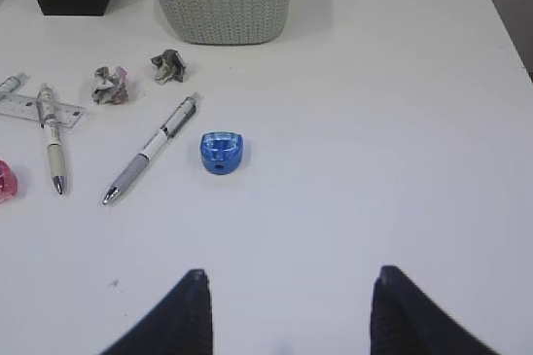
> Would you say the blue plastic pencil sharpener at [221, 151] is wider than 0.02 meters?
yep
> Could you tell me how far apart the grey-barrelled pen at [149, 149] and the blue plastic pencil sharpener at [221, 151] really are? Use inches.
2.7 inches
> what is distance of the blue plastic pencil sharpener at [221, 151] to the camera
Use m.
0.417 meters
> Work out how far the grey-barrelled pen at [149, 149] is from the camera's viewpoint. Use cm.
43.0 centimeters
